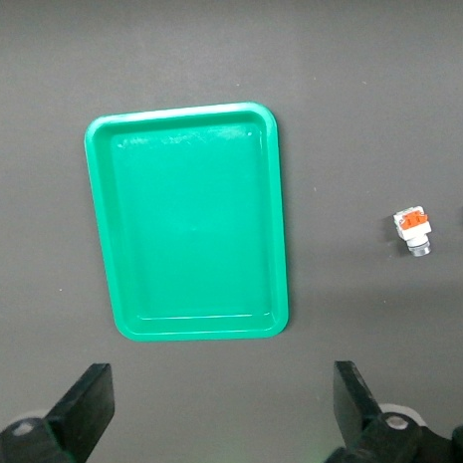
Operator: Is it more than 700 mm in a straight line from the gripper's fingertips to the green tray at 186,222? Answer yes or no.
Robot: no
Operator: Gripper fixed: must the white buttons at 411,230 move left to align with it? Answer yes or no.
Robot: yes
